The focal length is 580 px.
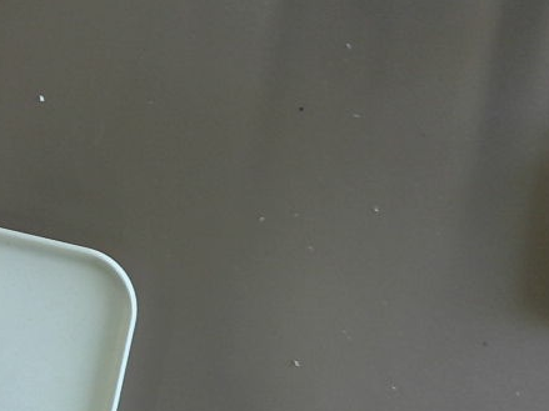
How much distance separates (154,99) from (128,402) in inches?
6.88

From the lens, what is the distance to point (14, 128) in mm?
322

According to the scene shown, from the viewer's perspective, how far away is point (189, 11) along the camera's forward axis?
32.2 centimetres

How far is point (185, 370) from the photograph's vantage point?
1.069ft

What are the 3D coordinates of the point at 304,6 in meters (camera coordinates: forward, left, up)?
(0.323, -0.016, 0.109)

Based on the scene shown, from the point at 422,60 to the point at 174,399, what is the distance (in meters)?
0.235

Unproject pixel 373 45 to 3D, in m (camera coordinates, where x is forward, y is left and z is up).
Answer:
(0.324, -0.054, 0.088)

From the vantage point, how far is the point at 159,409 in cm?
32.6

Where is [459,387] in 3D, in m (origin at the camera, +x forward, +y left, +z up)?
(0.329, -0.103, -0.102)

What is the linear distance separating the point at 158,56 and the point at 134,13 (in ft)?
0.092

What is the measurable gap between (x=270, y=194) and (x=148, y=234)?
0.073 meters

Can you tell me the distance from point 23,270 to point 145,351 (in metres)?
0.085

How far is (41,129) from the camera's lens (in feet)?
1.057

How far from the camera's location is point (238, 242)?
0.325m

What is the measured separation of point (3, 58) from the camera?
0.321m

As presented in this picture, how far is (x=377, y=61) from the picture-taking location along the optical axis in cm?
32.5

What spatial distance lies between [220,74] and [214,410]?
0.191 m

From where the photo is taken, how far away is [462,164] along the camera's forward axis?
1.071ft
